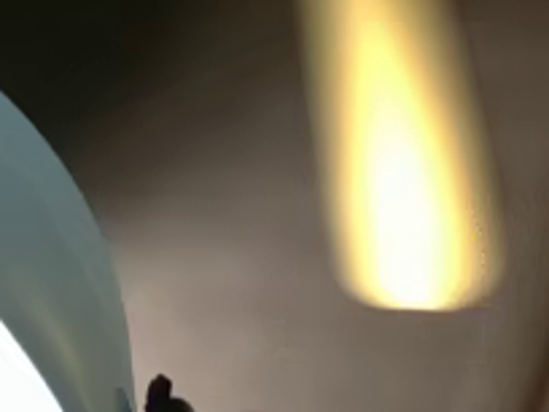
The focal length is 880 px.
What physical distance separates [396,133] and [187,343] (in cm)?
6.7

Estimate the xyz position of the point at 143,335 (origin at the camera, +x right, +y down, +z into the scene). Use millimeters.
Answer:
(-31, 30, 204)

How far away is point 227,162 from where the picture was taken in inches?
7.62

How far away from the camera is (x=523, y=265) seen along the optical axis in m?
0.200

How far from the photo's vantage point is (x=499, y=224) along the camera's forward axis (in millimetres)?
198

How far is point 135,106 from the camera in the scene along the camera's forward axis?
18.9 cm

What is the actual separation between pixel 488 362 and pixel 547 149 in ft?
0.161

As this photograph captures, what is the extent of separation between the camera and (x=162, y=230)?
19.8 cm

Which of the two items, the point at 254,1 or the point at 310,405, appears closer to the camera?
the point at 254,1

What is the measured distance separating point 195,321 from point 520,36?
9.3 cm

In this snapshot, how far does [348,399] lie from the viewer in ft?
0.689

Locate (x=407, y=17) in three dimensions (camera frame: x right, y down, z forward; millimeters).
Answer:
(26, -39, 185)

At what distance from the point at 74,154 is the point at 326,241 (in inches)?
2.33

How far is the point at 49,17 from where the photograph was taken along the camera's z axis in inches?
7.20

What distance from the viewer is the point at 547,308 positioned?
0.662ft

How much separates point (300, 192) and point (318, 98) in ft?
0.070

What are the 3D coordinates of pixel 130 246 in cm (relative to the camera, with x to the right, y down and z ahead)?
(-3.3, 0.9, 19.8)

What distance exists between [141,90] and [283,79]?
1.21 inches

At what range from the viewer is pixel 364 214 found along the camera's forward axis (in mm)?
196
